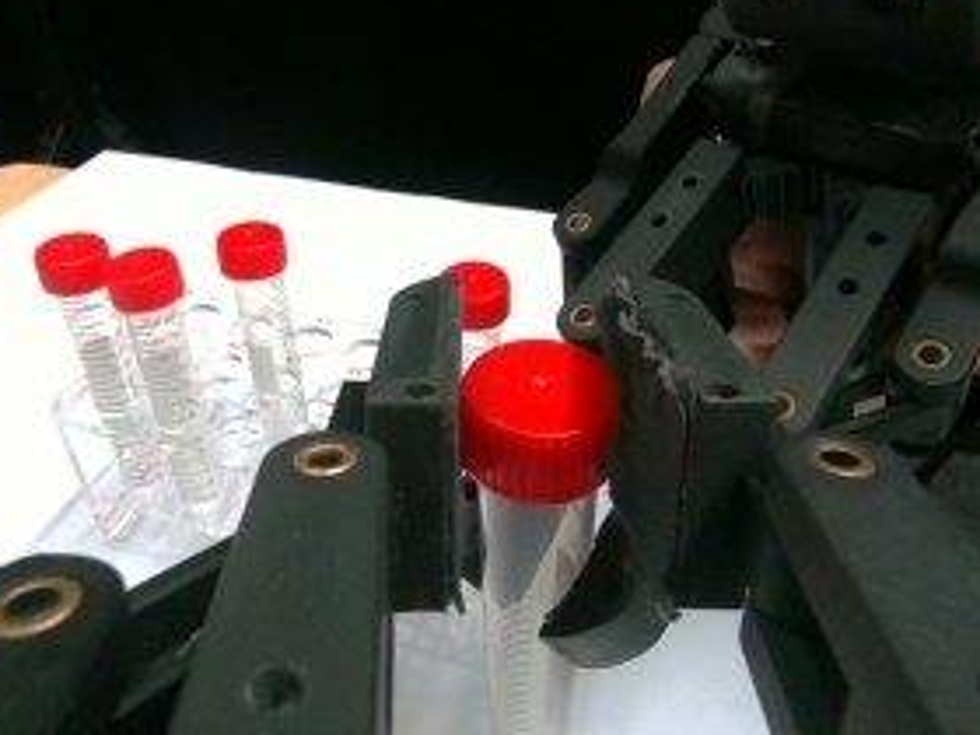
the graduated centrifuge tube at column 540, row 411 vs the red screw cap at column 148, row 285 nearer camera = the graduated centrifuge tube
